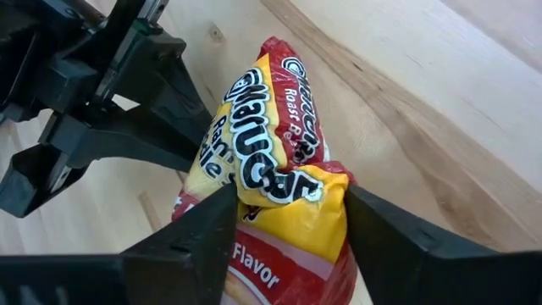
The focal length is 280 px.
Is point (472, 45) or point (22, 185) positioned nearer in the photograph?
point (472, 45)

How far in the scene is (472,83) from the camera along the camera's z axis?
0.119m

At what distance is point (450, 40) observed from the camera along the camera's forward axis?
125 millimetres

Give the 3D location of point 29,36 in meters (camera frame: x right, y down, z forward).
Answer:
(-0.091, -0.044, 0.104)

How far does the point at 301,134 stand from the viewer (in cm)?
10.4

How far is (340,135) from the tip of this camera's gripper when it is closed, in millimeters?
53

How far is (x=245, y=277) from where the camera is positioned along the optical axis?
9.4cm

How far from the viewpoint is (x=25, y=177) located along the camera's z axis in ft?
0.479

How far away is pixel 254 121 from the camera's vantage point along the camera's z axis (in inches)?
4.16

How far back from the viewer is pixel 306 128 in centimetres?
10.7

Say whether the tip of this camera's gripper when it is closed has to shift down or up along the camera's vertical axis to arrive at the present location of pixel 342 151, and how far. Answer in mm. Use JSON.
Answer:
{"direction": "up", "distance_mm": 20}

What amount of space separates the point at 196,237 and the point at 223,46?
15.7 centimetres

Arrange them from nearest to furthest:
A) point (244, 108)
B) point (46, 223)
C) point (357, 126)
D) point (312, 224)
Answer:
point (312, 224)
point (244, 108)
point (357, 126)
point (46, 223)

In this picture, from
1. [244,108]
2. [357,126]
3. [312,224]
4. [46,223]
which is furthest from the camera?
[46,223]

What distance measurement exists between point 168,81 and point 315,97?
7.9 centimetres

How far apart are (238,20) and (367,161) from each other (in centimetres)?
12.6

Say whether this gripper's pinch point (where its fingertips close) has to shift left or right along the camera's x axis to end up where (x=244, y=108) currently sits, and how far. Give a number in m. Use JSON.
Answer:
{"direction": "left", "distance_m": 0.020}

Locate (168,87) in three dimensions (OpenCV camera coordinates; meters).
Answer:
(-0.051, -0.034, 0.143)

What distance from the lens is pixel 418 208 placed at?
12.4cm

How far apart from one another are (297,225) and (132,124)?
0.369 ft

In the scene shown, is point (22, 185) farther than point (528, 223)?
Yes

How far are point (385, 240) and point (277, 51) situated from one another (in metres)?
0.093

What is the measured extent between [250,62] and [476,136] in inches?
5.02

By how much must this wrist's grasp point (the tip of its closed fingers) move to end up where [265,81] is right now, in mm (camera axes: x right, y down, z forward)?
(-12, -48, 7)

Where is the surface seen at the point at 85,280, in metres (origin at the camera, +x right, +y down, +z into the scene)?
(-0.023, 0.016, 0.035)

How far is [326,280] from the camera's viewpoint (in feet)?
0.293

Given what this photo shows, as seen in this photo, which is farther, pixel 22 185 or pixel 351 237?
pixel 22 185
